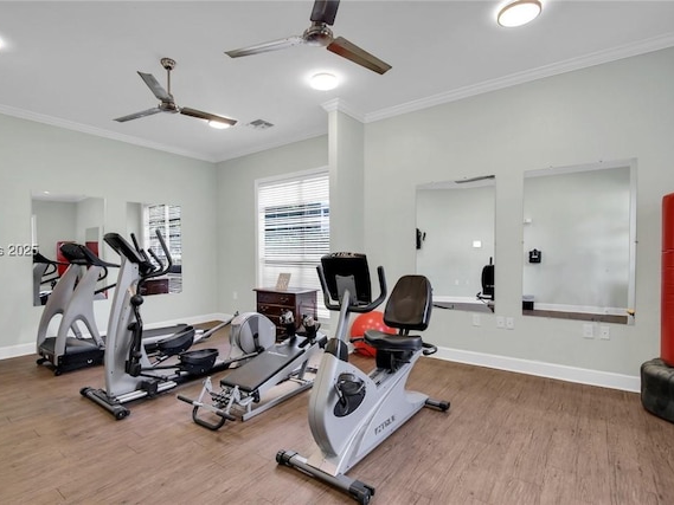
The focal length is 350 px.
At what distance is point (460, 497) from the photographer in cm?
182

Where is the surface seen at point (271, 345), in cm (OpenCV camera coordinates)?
(-69, 98, 364)

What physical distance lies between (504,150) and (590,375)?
2.34m

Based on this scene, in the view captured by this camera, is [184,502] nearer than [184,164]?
Yes

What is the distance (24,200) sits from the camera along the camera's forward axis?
14.0ft

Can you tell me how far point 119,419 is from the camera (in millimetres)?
2616

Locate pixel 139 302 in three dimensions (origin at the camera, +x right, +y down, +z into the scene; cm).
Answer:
(-163, 41, 283)

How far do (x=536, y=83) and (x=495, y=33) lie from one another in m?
0.96

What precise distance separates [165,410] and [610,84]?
4.81 meters

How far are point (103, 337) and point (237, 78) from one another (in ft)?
11.7

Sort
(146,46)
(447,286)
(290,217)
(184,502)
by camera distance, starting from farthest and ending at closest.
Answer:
1. (290,217)
2. (447,286)
3. (146,46)
4. (184,502)

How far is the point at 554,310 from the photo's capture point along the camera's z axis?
356cm

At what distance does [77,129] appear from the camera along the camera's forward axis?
15.4 ft

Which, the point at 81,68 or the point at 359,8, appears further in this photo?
the point at 81,68

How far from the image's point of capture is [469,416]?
2.71 m

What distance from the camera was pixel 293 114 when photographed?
15.0 ft

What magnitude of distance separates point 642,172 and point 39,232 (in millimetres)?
6588

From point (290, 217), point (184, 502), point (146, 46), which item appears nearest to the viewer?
point (184, 502)

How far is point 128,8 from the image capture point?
2.51 meters

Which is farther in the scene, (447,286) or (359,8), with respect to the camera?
(447,286)

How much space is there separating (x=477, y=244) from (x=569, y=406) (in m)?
1.74

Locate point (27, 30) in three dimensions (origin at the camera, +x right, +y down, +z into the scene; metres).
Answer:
(-2.46, -1.77, 2.71)

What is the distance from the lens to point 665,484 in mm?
1943
